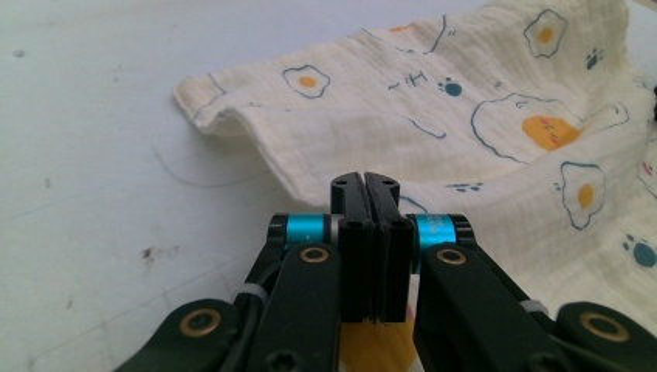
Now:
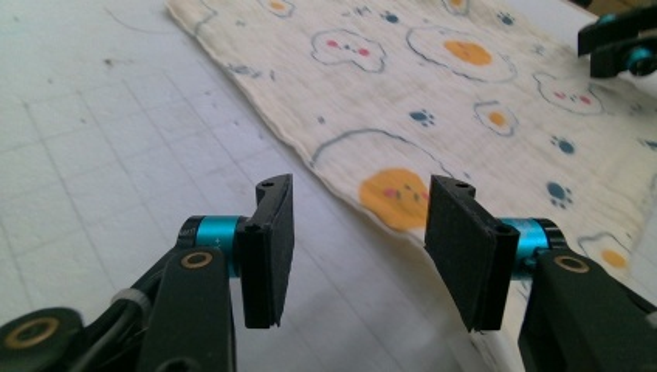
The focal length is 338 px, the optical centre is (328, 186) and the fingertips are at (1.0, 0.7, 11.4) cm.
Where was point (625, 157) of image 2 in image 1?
out of view
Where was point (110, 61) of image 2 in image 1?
[151, 252]
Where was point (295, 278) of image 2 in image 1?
out of view
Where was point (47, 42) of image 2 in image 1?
[77, 224]
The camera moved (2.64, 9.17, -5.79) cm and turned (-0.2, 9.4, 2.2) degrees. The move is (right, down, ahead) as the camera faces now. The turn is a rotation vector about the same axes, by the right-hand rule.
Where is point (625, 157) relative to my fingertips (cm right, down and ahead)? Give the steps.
Same point in image 1: out of view, so can't triangulate
Estimated depth ~ 22.1 cm
Right of the camera ~ 19.6 cm
Down from the camera ~ -1.9 cm
From the fingertips = (right, down, depth) - fingertips = (19.6, -1.9, 22.1) - (1.0, 0.7, 11.4) = (18.6, -2.6, 10.7) cm
Between the fingers? no
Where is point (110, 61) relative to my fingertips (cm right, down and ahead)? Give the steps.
Same point in image 1: (151, 252)
Lens distortion: small
Corrected for the turn = (151, 252) rotated by (0.2, -9.4, -2.2) degrees = (76, 267)
Disparity in y = 267 - 61 = 206 px
Pixels from centre = 267 - 186 = 81 px
Depth = (focal length * move down - pixels from centre * move ahead) / disparity = (338 * 9.17 - 81 * (-5.79)) / 206 = (3099.46 - (-468.99)) / 206 = 3568.45 / 206 = 17.3 cm
Right of the camera ~ -11.3 cm
Down from the camera ~ -6.5 cm
From the fingertips = (right, down, depth) - fingertips = (-11.3, -6.5, 17.3) - (1.0, 0.7, 11.4) = (-12.3, -7.2, 5.9) cm
Between the fingers? no
